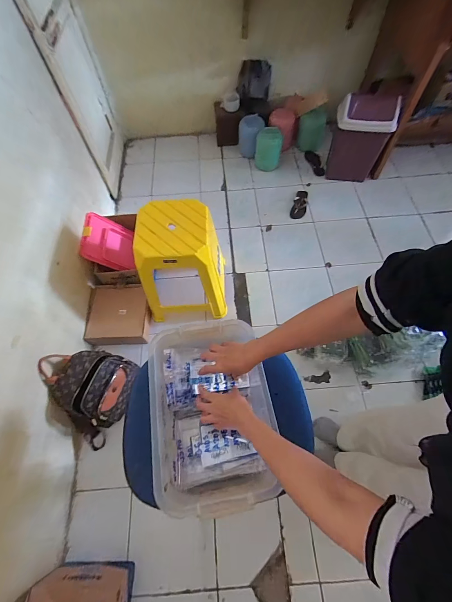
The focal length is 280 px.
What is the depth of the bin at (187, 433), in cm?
59.0
